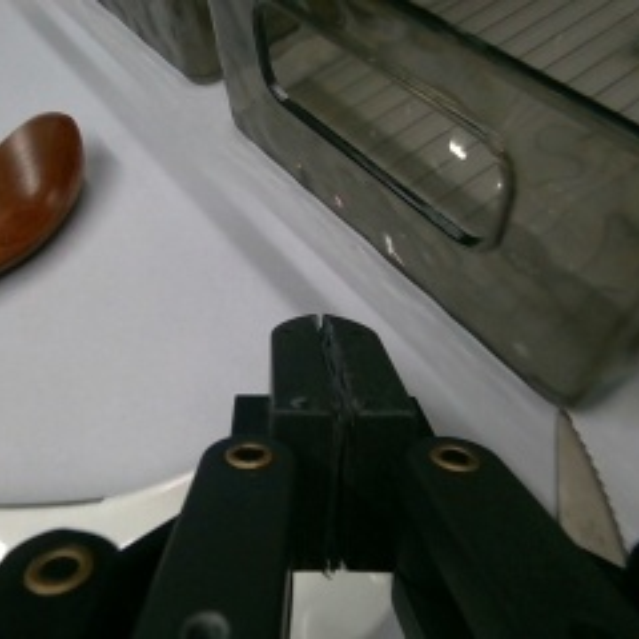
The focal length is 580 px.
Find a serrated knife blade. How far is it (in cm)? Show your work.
Pixel: (587, 523)
Edges: (557, 498), (600, 484)
Size in the image = sqrt((600 - 557)**2 + (498 - 484)**2) = 45 px
Real size ~ 1.0 cm
Distance from the camera = focal length * real size / size in the image = 580 * 1.0 / 45 = 12.9 cm
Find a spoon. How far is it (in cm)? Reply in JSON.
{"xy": [9, 209], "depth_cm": 18.1}
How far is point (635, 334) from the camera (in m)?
0.110
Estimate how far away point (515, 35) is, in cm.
21.4
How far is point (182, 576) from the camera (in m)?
0.051
